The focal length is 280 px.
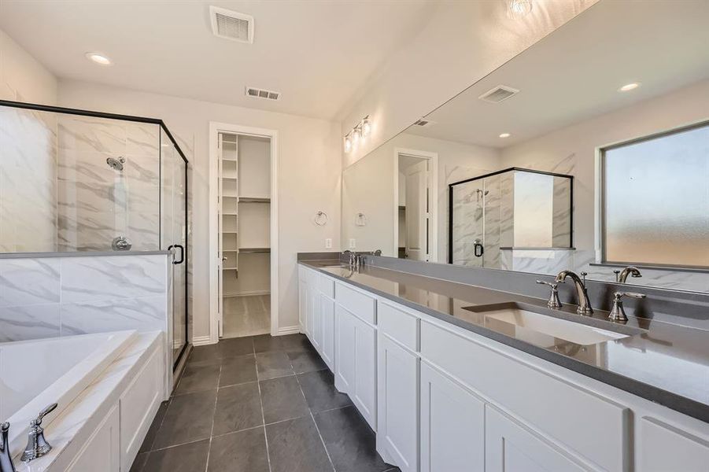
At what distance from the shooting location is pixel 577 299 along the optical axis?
1109 mm

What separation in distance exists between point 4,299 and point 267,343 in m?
1.94

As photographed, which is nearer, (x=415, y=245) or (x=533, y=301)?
(x=533, y=301)

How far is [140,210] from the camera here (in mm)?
2432

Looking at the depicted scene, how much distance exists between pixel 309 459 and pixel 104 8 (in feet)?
9.87

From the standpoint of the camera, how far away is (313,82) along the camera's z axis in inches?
105

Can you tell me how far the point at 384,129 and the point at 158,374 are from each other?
2502mm

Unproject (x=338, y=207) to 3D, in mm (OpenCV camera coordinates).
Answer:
(-201, -366, 3586)

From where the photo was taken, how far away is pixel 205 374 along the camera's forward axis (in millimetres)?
2328

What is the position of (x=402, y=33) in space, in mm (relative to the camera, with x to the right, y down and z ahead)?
(345, -1456, 2021)

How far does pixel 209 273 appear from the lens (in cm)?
303

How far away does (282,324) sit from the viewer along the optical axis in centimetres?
329

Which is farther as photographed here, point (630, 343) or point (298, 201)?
point (298, 201)

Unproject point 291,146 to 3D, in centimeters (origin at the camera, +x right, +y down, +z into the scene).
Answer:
(-75, -107, 336)

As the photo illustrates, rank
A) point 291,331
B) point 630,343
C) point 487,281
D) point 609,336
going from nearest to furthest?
point 630,343 < point 609,336 < point 487,281 < point 291,331

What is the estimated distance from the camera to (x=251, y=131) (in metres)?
3.18

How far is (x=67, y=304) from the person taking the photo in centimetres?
174

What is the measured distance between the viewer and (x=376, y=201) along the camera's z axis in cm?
278

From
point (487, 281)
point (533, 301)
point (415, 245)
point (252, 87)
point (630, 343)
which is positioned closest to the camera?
point (630, 343)

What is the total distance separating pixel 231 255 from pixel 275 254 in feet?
6.44

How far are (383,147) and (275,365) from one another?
218 centimetres

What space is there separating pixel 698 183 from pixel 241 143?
5072mm

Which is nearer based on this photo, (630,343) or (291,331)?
(630,343)
